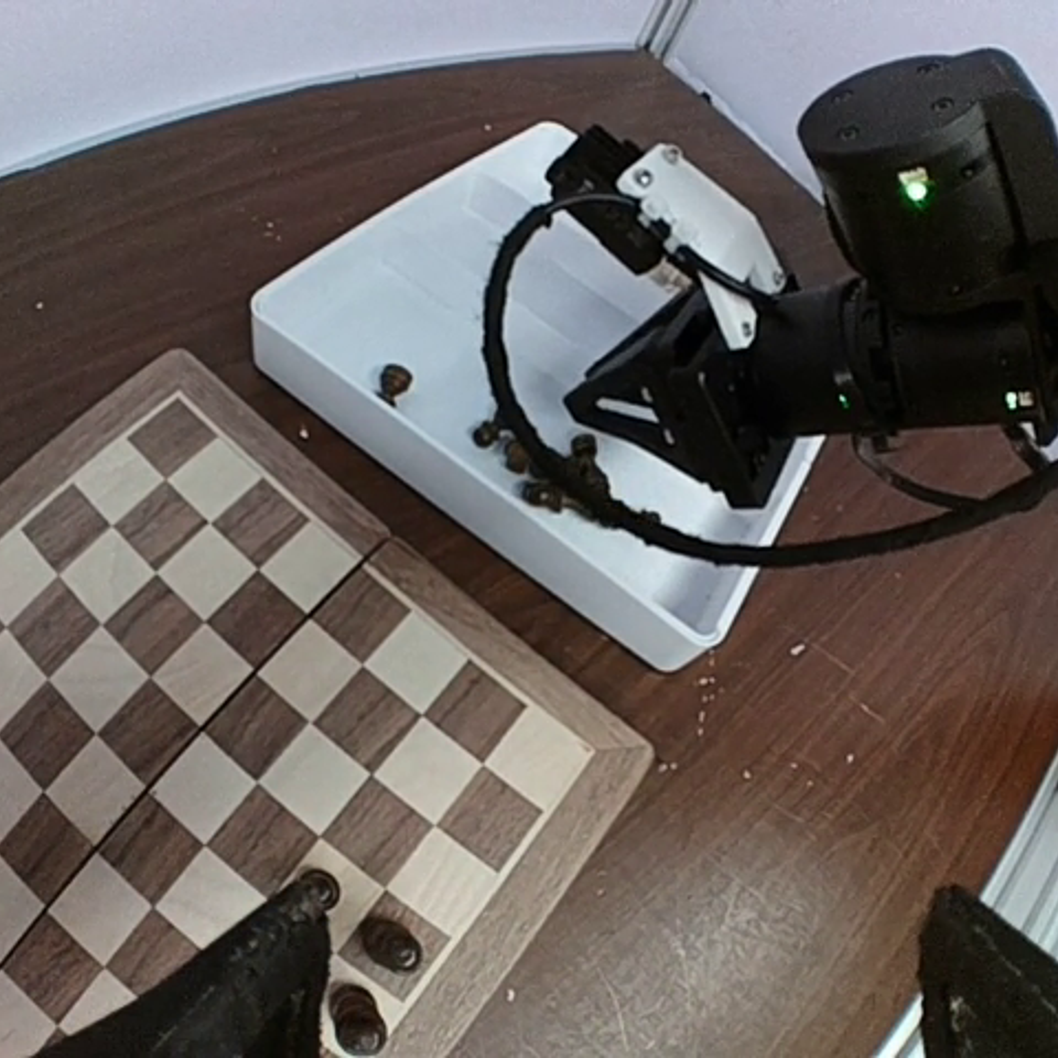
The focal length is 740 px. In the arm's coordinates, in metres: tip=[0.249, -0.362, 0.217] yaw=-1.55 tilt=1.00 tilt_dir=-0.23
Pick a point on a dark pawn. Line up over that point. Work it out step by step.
Dark pawn: at (386, 937)
Where the gripper would land: (446, 934)
Gap right in the picture ≈ -0.022 m
Gap up in the picture ≈ -0.004 m
Picture right, in the arm's axes = (cos(yaw), sin(yaw)) = (cos(-1.55), sin(-1.55)) = (0.021, -1.000)
Picture up, in the arm's axes = (-sin(yaw), cos(yaw)) = (1.000, 0.021)
Move = gap right × picture right + gap up × picture up = -0.022 × (0.021, -1.000) + (-0.004) × (1.000, 0.021) = (-0.004, 0.022) m
Target = tip + move = (0.249, -0.362) + (-0.004, 0.022) = (0.245, -0.340) m
Length of the move = √((-0.004)² + 0.022²) = 0.022 m
Lined up already (within 0.02 m)? 0.022 ≥ 0.02, so no
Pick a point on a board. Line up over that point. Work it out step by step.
Board: at (186, 688)
Where the gripper would land: (446, 934)
Gap right in the picture ≈ -0.107 m
Gap up in the picture ≈ 0.075 m
Picture right, in the arm's axes = (cos(yaw), sin(yaw)) = (cos(-1.55), sin(-1.55)) = (0.021, -1.000)
Picture up, in the arm's axes = (-sin(yaw), cos(yaw)) = (1.000, 0.021)
Move = gap right × picture right + gap up × picture up = -0.107 × (0.021, -1.000) + 0.075 × (1.000, 0.021) = (0.073, 0.109) m
Target = tip + move = (0.249, -0.362) + (0.073, 0.109) = (0.322, -0.253) m
Length of the move = √(0.073² + 0.109²) = 0.131 m
Lined up already (within 0.02 m)? 0.131 ≥ 0.02, so no
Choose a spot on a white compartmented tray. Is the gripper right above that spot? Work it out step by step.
White compartmented tray: at (391, 296)
Where the gripper would land: (446, 934)
Gap right in the picture ≈ -0.068 m
Gap up in the picture ≈ 0.313 m
Picture right, in the arm's axes = (cos(yaw), sin(yaw)) = (cos(-1.55), sin(-1.55)) = (0.021, -1.000)
Picture up, in the arm's axes = (-sin(yaw), cos(yaw)) = (1.000, 0.021)
Move = gap right × picture right + gap up × picture up = -0.068 × (0.021, -1.000) + 0.313 × (1.000, 0.021) = (0.312, 0.075) m
Target = tip + move = (0.249, -0.362) + (0.312, 0.075) = (0.561, -0.287) m
Length of the move = √(0.312² + 0.075²) = 0.321 m
Lined up (within 0.02 m)? 0.321 ≥ 0.02, so no
